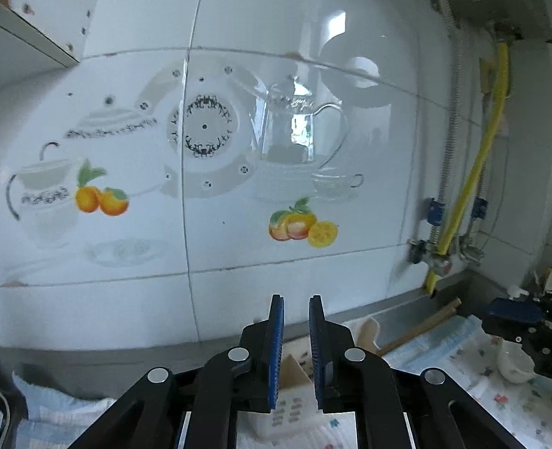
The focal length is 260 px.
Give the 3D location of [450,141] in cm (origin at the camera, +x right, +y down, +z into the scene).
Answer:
(26.4, -13.1, 32.2)

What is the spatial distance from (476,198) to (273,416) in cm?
51.1

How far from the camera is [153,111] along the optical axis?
0.738 ft

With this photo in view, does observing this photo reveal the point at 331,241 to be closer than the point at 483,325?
No

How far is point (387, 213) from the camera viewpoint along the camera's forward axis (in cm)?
37.3

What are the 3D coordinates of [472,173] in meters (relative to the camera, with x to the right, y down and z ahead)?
(0.332, -0.093, 0.350)

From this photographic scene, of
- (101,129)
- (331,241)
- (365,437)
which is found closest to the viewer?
(365,437)

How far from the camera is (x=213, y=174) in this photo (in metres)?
0.268

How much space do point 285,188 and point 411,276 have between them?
1.041 feet

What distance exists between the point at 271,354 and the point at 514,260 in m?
0.649

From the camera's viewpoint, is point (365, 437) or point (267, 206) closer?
point (365, 437)

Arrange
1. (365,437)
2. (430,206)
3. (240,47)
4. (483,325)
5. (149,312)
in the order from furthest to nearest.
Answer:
(430,206)
(149,312)
(240,47)
(483,325)
(365,437)

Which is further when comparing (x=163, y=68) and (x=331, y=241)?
(x=331, y=241)

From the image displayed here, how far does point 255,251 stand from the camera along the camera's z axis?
0.314 m

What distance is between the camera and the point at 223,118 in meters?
0.253

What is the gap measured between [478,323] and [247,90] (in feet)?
1.956

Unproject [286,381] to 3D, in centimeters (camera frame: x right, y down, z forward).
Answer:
(1.0, 19.2, 28.1)

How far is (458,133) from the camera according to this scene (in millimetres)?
383

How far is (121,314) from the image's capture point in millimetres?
273

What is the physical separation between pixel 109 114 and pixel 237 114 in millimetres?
137

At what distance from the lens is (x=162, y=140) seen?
238mm

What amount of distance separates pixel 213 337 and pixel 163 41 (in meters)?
0.365

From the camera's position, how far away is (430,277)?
0.462m
